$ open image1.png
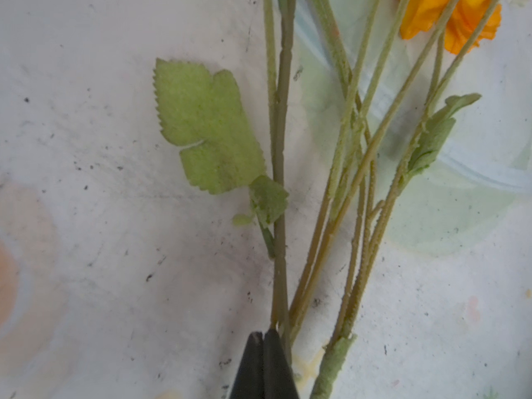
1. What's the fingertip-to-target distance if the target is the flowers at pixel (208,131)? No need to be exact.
Roughly 8 cm
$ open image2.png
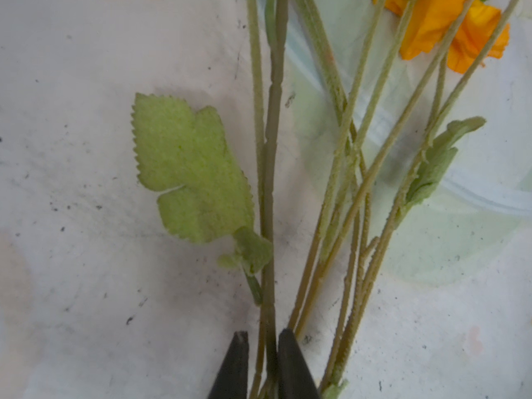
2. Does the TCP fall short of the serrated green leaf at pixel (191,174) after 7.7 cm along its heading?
No
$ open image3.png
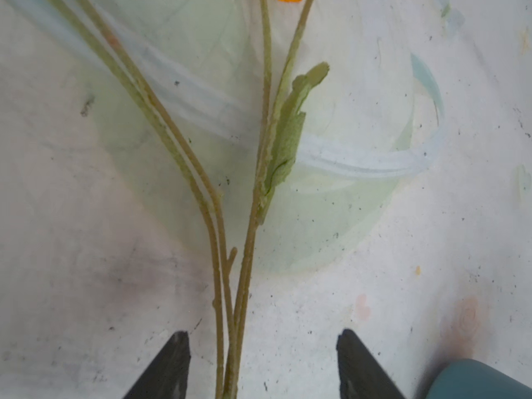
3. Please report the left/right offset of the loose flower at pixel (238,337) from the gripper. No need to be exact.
1 cm left
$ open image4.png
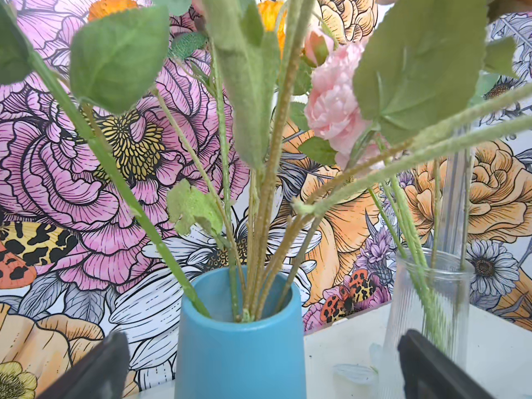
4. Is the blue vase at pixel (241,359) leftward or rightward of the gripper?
Left
